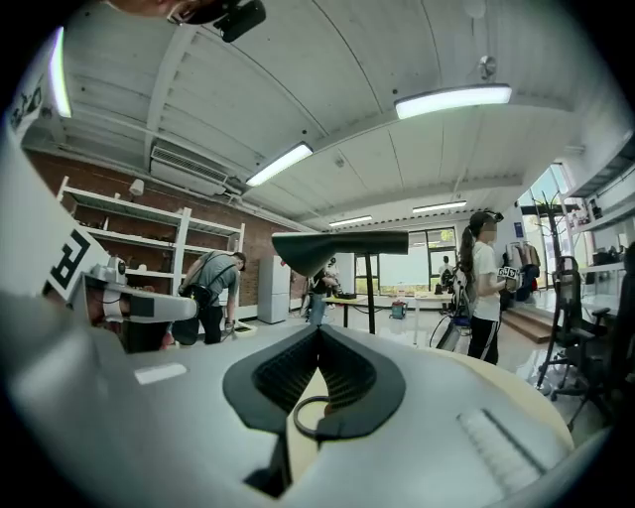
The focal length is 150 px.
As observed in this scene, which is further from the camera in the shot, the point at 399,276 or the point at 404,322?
the point at 399,276

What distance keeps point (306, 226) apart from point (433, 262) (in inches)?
148.22

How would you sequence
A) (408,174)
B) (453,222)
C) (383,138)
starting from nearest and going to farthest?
1. (383,138)
2. (408,174)
3. (453,222)

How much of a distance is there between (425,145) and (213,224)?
3.166m

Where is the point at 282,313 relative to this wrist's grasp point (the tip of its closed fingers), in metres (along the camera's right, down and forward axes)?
(-0.758, 1.162, 2.722)

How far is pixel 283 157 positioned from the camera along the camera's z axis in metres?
1.456

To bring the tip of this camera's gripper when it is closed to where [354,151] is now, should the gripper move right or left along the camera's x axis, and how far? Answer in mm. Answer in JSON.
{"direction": "right", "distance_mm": 465}

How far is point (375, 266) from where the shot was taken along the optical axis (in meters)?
4.556

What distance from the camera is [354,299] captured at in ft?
7.034

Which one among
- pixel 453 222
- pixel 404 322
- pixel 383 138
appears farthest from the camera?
pixel 453 222

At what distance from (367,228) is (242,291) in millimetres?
3833

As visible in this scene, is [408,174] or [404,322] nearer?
[408,174]

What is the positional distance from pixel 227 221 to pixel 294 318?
2.403 metres

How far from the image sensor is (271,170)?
1.655 meters

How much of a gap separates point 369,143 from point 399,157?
0.520 m

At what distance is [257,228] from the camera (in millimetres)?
3164

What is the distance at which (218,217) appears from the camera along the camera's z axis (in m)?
2.469

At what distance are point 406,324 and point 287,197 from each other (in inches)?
140.48

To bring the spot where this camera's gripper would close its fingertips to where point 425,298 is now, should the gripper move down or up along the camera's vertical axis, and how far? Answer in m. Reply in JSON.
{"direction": "down", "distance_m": 0.601}

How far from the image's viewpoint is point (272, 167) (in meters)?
1.603

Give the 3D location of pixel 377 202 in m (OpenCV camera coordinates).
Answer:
(1.152, -1.002, 2.845)

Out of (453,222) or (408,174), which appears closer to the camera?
(408,174)

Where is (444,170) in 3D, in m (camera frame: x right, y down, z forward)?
(1.975, -1.307, 1.794)

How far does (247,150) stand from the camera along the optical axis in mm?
1673

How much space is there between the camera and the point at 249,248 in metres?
2.969

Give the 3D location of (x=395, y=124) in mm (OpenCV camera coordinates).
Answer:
(724, -1240, 1099)

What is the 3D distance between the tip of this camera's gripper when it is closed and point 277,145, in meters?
2.165
